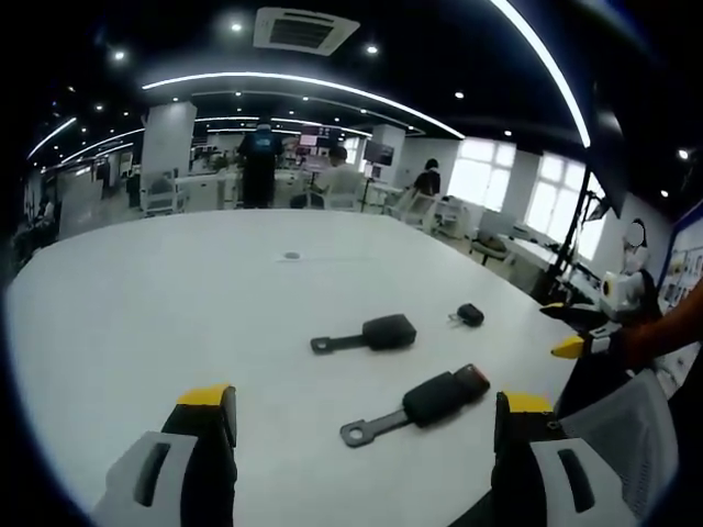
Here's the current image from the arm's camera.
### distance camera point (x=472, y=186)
431.4 cm.

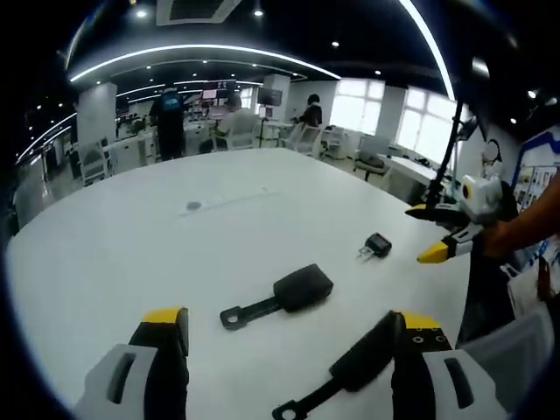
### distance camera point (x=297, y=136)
256.6 cm.

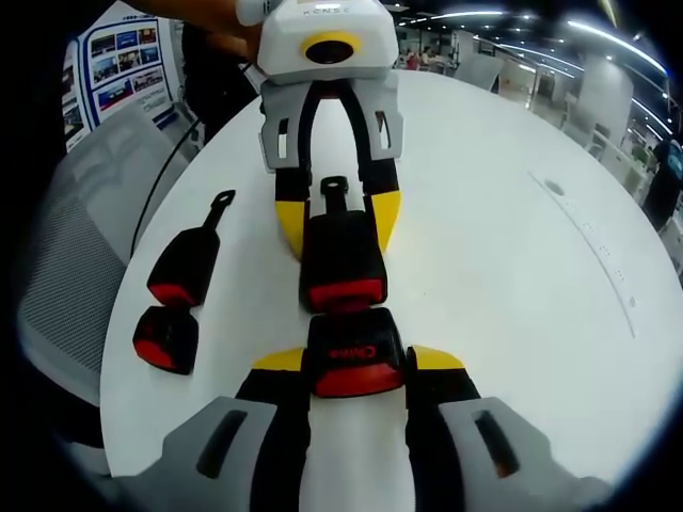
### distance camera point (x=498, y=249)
16.5 cm.

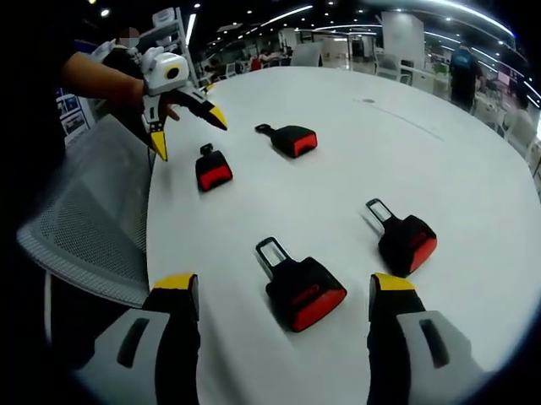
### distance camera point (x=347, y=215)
18.2 cm.

